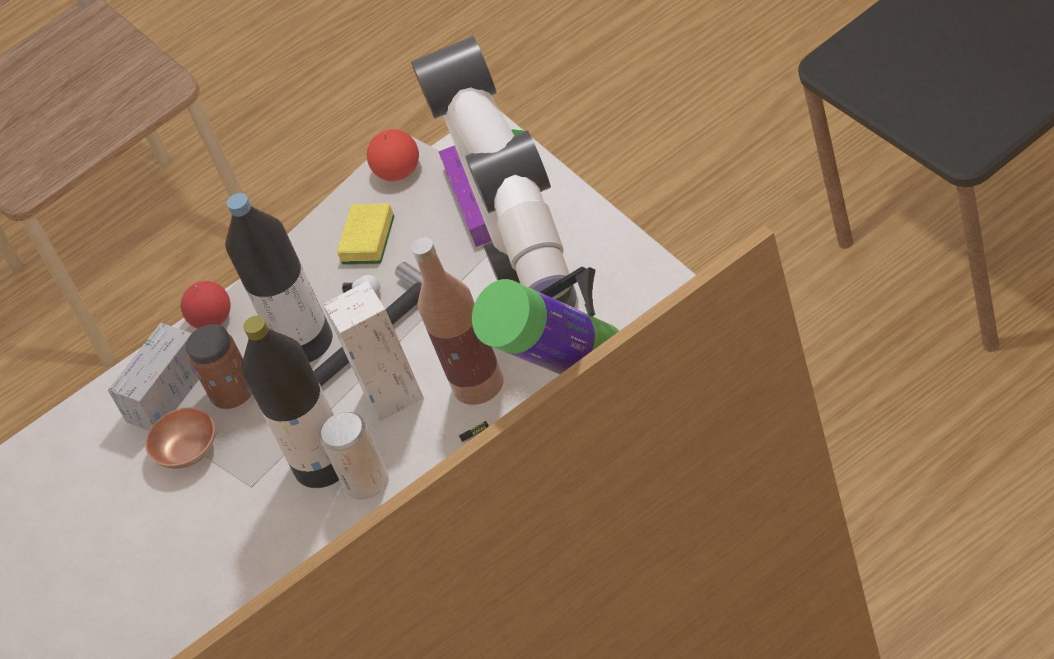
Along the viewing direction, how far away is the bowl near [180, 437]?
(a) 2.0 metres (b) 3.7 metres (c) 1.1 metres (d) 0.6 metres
(b)
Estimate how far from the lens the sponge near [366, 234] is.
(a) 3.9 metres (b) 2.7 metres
(a)
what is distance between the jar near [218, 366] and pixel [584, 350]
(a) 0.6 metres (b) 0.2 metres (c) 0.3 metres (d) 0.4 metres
(a)
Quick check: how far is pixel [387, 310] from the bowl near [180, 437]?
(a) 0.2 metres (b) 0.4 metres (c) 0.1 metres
(b)
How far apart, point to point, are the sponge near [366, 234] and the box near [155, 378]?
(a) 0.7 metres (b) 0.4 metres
(b)
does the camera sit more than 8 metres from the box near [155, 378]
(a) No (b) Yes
(a)
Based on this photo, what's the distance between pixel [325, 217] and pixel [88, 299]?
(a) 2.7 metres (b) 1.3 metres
(b)
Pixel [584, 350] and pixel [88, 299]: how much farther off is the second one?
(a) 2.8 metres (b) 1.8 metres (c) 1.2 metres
(b)
